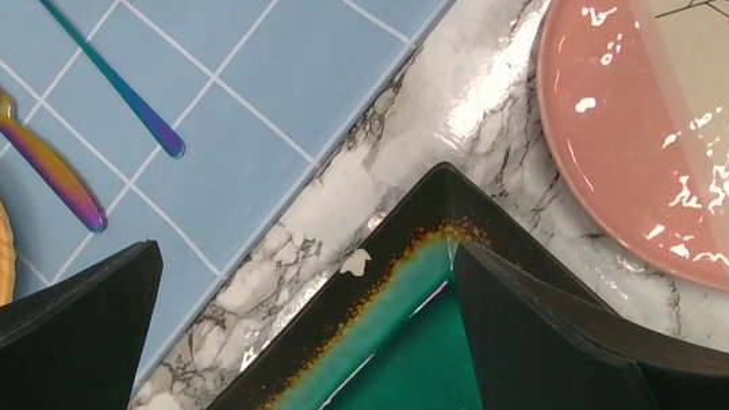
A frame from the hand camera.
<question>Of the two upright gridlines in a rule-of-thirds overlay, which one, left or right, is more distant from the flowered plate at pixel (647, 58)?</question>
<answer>Left.</answer>
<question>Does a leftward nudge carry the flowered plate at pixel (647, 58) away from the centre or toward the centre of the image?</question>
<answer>Toward the centre.</answer>
